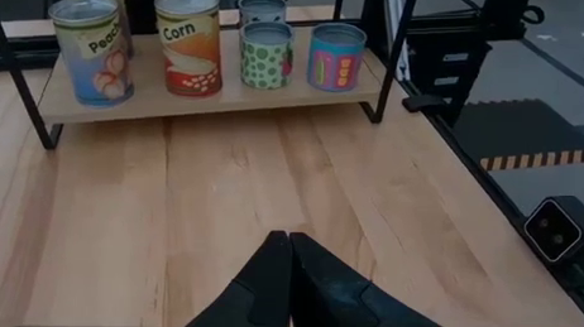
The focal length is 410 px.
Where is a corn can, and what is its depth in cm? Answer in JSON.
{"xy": [187, 39], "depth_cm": 43.0}
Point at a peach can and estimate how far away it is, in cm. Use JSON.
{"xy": [91, 51], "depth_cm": 42.1}
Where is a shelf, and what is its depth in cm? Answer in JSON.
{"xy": [229, 90], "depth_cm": 49.7}
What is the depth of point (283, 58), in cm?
47.6
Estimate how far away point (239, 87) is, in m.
0.500
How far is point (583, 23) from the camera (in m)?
3.121
